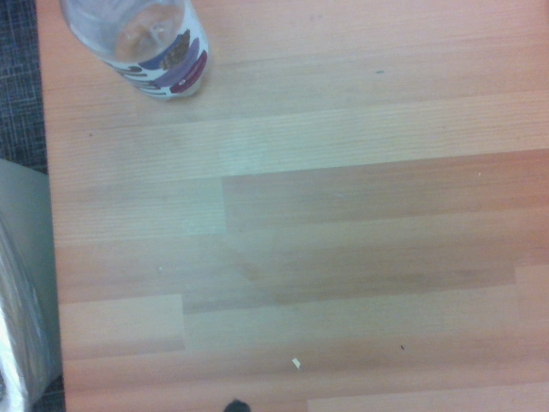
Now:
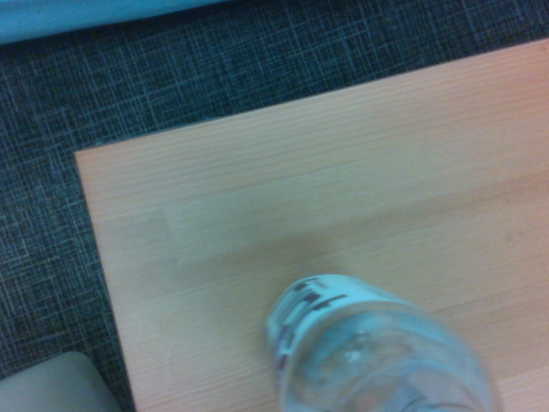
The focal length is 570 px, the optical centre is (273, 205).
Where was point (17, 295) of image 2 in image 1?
[21, 129]
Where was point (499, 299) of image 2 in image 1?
[297, 59]
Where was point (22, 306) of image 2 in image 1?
[23, 139]
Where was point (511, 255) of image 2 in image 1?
[311, 31]
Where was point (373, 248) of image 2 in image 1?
[217, 10]
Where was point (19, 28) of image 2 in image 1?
out of view
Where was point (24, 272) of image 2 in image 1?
[30, 112]
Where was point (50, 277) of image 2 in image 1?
hidden
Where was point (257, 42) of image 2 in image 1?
out of view
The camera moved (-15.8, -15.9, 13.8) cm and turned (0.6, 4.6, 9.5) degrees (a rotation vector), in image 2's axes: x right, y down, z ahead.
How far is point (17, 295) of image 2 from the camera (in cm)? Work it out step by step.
Same point in image 1: (21, 129)
Lens distortion: small
With the camera's turn undone = (21, 129) rotated by (-0.6, -4.6, -9.5) degrees = (-45, 180)
Disparity in y = 180 − 295 = -115 px
Pixels from centre = 180 − 205 = -25 px
Depth = (focal length × move down − pixels from centre × move ahead) / disparity = (570 × (-15.9) − (-25) × 13.8) / (-115) = (-9063 − (-345)) / (-115) = -8718 / (-115) = 75.8 cm
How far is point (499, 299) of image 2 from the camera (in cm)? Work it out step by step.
Same point in image 1: (297, 59)
Lens distortion: small
With the camera's turn undone = (297, 59) rotated by (-0.6, -4.6, -9.5) degrees = (228, 67)
Disparity in x = 228 − 499 = -271 px
Pixels from centre = 228 − 273 = -45 px
Depth = (focal length × move right − pixels from centre × move ahead) / disparity = (570 × (-15.8) − (-45) × 13.8) / (-271) = (-9006 − (-621)) / (-271) = -8385 / (-271) = 30.9 cm
